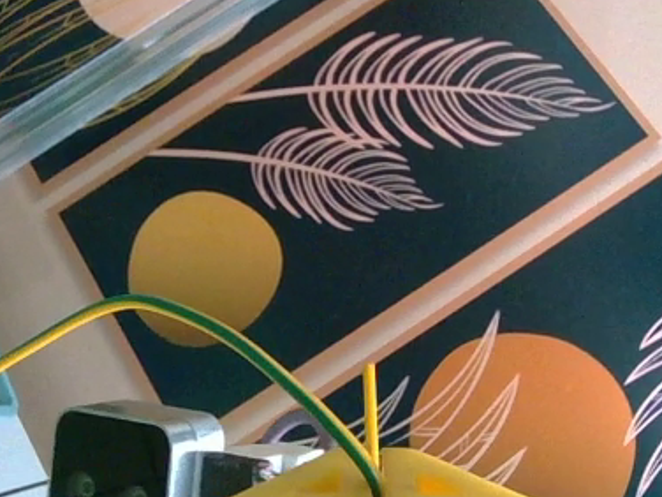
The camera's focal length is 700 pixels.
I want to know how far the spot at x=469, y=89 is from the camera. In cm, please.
78.4
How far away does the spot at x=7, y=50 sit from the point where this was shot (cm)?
73.1
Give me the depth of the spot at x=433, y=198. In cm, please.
76.9
